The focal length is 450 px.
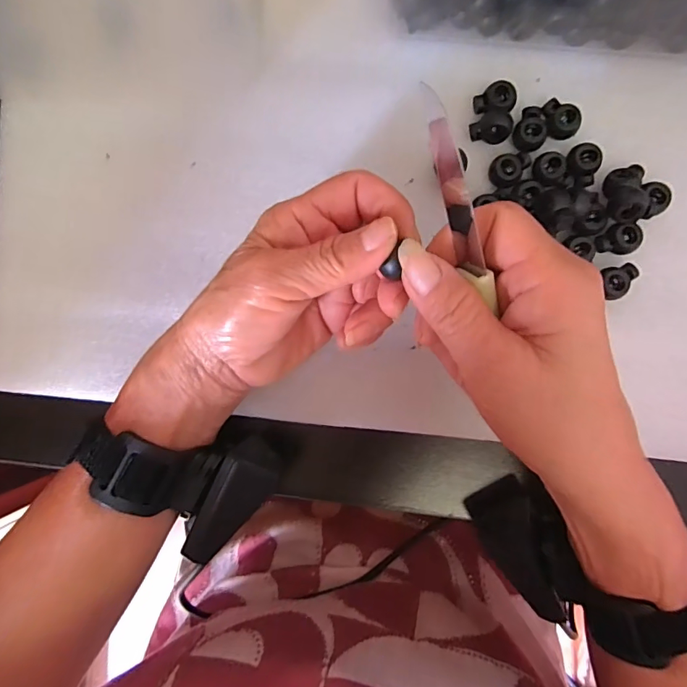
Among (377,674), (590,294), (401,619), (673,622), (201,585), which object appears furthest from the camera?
(201,585)

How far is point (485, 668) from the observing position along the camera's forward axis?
251mm

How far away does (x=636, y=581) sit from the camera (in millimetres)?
197

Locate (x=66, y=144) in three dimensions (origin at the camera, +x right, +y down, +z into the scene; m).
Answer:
(-0.199, -0.143, 0.323)

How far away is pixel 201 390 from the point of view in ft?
0.767

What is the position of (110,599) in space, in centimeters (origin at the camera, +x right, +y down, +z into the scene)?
(-13.1, 14.4, 25.2)

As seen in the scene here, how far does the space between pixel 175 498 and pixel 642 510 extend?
226 mm

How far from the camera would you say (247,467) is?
257mm

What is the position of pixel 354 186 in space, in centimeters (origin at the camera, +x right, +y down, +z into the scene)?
(0.5, -7.5, 21.5)

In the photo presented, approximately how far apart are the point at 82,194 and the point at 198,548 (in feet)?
0.837

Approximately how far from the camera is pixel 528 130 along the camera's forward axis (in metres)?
0.265

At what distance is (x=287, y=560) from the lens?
1.278ft

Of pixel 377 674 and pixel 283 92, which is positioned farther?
pixel 283 92

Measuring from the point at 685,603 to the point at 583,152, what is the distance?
234 mm

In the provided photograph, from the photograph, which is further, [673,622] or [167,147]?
[167,147]

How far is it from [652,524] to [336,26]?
0.335 m

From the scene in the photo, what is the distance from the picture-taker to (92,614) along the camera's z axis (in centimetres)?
24.3

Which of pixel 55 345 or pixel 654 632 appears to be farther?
pixel 55 345

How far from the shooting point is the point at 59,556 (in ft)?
0.748

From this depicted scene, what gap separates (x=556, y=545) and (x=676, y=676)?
2.74 inches

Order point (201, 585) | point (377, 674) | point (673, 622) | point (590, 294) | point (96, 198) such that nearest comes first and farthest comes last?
point (590, 294)
point (673, 622)
point (377, 674)
point (96, 198)
point (201, 585)

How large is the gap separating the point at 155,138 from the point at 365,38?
156mm

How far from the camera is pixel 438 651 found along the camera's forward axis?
0.258 metres
